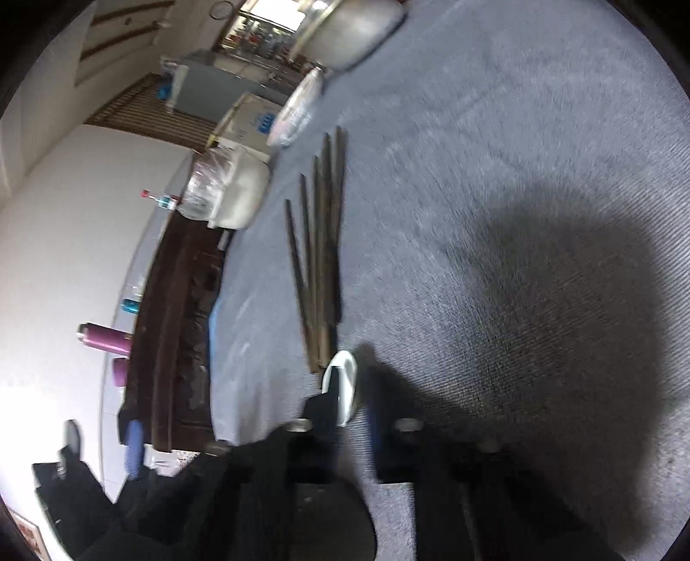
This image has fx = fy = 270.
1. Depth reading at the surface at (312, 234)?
Close to 22.9 cm.
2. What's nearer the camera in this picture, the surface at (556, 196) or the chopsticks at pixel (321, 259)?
The surface at (556, 196) is nearer.
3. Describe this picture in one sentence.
A gripper reaches over a surface covered in grey cloth, with several thin brown sticks lying on it and bowls further back near a white wall.
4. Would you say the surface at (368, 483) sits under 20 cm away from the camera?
yes
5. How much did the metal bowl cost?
The photo can't tell me that.
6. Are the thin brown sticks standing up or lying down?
They are lying down on the cloth.
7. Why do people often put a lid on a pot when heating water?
A lid keeps the heat in, so the water boils sooner.
